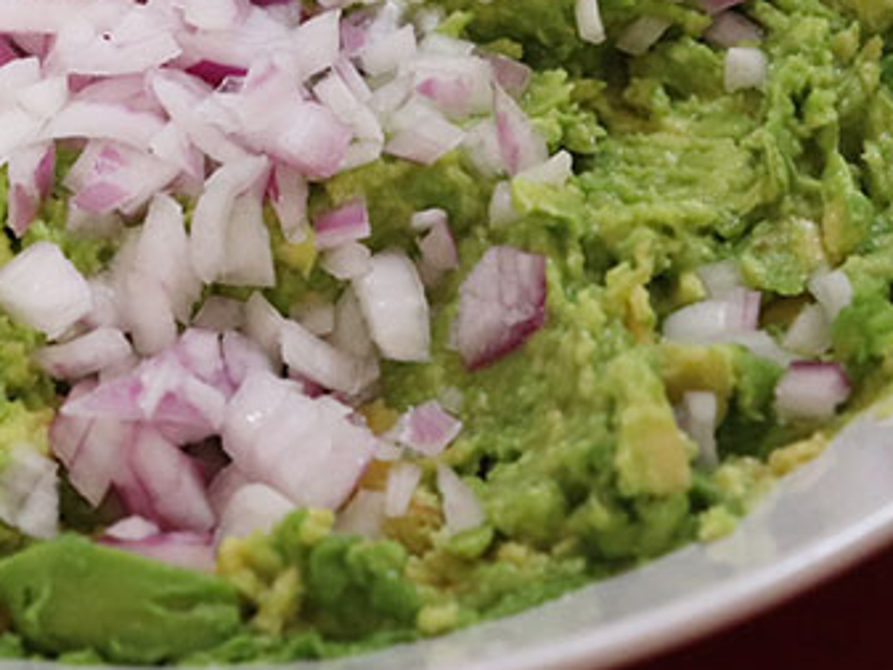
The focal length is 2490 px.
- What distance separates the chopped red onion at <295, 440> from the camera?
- 0.250 m
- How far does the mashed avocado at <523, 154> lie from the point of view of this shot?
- 0.271 m
